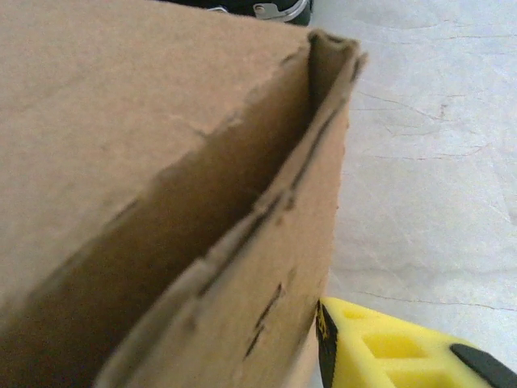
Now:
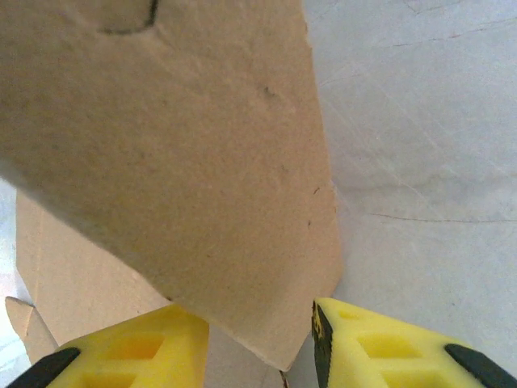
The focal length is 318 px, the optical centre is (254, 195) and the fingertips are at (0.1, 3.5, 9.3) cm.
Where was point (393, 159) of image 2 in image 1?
[376, 247]
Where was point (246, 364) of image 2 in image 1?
out of view
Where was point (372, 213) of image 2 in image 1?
[359, 291]
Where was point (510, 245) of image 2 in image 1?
[464, 323]
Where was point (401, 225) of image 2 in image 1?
[382, 303]
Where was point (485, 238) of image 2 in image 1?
[446, 317]
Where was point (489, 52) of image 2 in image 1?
[445, 175]
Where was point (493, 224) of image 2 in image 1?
[452, 306]
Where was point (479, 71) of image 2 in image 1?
[439, 188]
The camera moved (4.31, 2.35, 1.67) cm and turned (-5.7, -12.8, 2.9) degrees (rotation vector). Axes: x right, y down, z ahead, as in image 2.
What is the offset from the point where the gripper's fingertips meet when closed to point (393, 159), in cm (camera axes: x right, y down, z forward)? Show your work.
Match in image 1: (376, 247)
Lens distortion: small
Corrected for the turn = (376, 247) rotated by (5.7, 12.8, -2.9) degrees = (467, 210)
Parallax in x = 467 − 393 = 74 px
Pixels from centre = 467 − 254 = 213 px
Depth = (focal length × move right − pixels from centre × move ahead) / parallax = (318 × 4.31 − 213 × 1.67) / 74 = (1370.58 − 355.71) / 74 = 1014.87 / 74 = 13.7 cm
Right of the camera = (x − centre x) × depth / focal length = (393 − 254) × 13.7 / 318 = 6.0 cm
Down from the camera = (y − centre y) × depth / focal length = (159 − 195) × 13.7 / 318 = -1.6 cm
From the fingertips = (right, down, depth) − fingertips = (6.0, -1.6, 13.7) − (0.1, 3.5, 9.3) = (5.9, -5.1, 4.4) cm
Is that point where the fingertips would close? no
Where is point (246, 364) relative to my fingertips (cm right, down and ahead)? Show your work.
Match in image 1: out of view, so can't triangulate
Depth ≈ 17.6 cm
Right of the camera = (x − centre x) × depth / focal length = (246 − 254) × 17.6 / 318 = -0.4 cm
Down from the camera = (y − centre y) × depth / focal length = (364 − 195) × 17.6 / 318 = 9.4 cm
From the fingertips = (right, down, depth) − fingertips = (-0.4, 9.4, 17.6) − (0.1, 3.5, 9.3) = (-0.5, 5.9, 8.3) cm
Is that point where the fingertips would close? no
